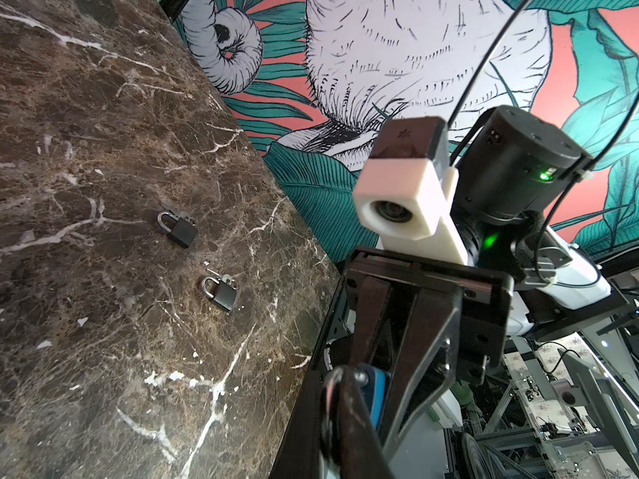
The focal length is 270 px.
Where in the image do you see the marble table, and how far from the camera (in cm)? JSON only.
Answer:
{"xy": [56, 166], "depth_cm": 28.7}

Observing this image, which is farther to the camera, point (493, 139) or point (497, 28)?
point (497, 28)

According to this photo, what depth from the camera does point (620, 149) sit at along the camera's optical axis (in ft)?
1.688

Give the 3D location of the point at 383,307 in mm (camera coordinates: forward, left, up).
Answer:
(154, -37, -36)

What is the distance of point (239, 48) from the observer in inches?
25.07

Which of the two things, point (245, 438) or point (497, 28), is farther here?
point (497, 28)

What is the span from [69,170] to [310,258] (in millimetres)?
421

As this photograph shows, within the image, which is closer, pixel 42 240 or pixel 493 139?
pixel 493 139

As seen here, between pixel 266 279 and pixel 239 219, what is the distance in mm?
111

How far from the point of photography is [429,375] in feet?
0.528

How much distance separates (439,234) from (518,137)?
0.308ft

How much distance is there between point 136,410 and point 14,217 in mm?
193

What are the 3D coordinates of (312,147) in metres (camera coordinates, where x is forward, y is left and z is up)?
(0.677, 0.016, 0.219)

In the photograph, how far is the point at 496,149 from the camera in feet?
0.588

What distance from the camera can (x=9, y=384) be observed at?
203mm

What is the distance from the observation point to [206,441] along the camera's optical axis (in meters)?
0.289

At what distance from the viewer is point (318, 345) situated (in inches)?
19.80

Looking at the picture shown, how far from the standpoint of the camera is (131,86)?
41.4 centimetres
